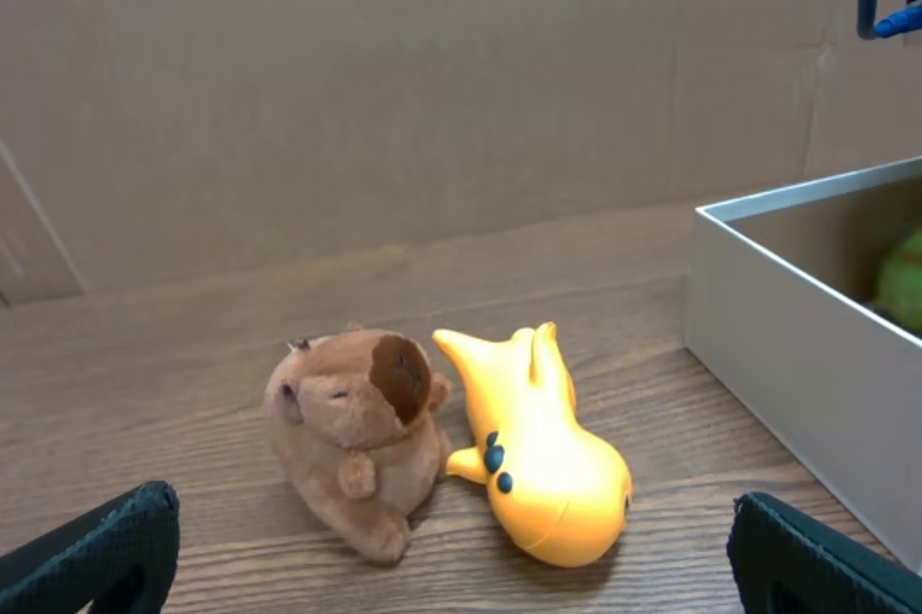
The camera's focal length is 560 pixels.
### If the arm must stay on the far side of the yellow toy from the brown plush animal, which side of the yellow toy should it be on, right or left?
Right.

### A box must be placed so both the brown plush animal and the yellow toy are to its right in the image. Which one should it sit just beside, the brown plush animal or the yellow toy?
The brown plush animal.

